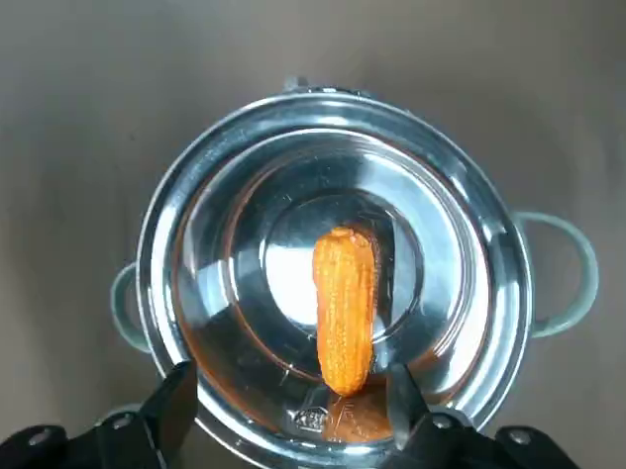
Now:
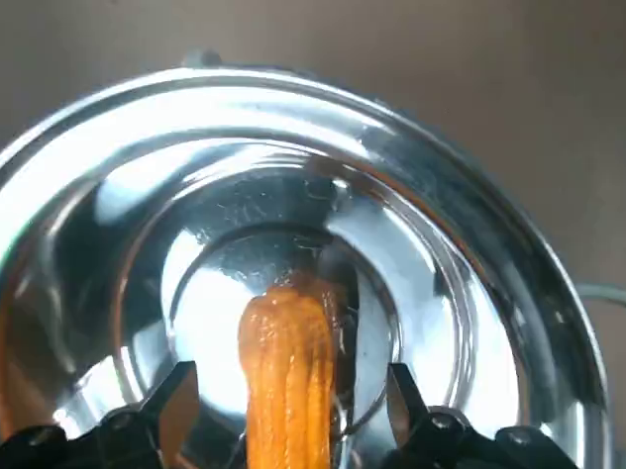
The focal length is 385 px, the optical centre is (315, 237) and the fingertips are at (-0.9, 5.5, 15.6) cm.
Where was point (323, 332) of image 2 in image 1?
[369, 256]
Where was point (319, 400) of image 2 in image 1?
[366, 300]
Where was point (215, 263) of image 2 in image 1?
[294, 215]
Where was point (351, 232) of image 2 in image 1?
[389, 193]
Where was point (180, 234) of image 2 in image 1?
[272, 196]
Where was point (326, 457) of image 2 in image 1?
[369, 341]
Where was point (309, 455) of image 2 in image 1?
[359, 335]
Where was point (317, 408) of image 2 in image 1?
[365, 305]
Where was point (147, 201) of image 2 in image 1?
[249, 175]
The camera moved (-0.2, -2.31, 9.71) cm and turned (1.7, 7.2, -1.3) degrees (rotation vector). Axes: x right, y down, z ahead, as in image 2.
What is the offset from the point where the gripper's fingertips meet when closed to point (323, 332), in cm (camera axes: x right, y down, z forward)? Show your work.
Same point in image 1: (369, 256)
Lens distortion: small
With the camera's turn undone = (369, 256) rotated by (-1.7, -7.2, 1.3) degrees = (320, 268)
Parallax in y = 268 − 332 = -64 px
Pixels from centre = 268 − 237 = 31 px
Depth = (focal length × move down − pixels from centre × move ahead) / parallax = (385 × (-2.31) − 31 × 9.71) / (-64) = (-889.35 − 301.01) / (-64) = -1190.36 / (-64) = 18.6 cm
Right of the camera = (x − centre x) × depth / focal length = (323 − 315) × 18.6 / 385 = 0.4 cm
Down from the camera = (y − centre y) × depth / focal length = (332 − 237) × 18.6 / 385 = 4.6 cm
Offset = (right, down, depth) − fingertips = (0.4, 4.6, 18.6) − (-0.9, 5.5, 15.6) = (1.3, -0.9, 3.0) cm
Between the fingers? no
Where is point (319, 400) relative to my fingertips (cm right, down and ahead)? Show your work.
Same point in image 1: (366, 300)
Lens distortion: small
With the camera's turn undone = (366, 300) rotated by (-1.7, -7.2, 1.3) degrees = (316, 312)
Parallax in y = 312 − 400 = -88 px
Pixels from centre = 312 − 237 = 75 px
Depth = (focal length × move down − pixels from centre × move ahead) / parallax = (385 × (-2.31) − 75 × 9.71) / (-88) = (-889.35 − 728.25) / (-88) = -1617.6 / (-88) = 18.4 cm
Right of the camera = (x − centre x) × depth / focal length = (319 − 315) × 18.4 / 385 = 0.2 cm
Down from the camera = (y − centre y) × depth / focal length = (400 − 237) × 18.4 / 385 = 7.8 cm
Offset = (right, down, depth) − fingertips = (0.2, 7.8, 18.4) − (-0.9, 5.5, 15.6) = (1.1, 2.3, 2.8) cm
Between the fingers? no
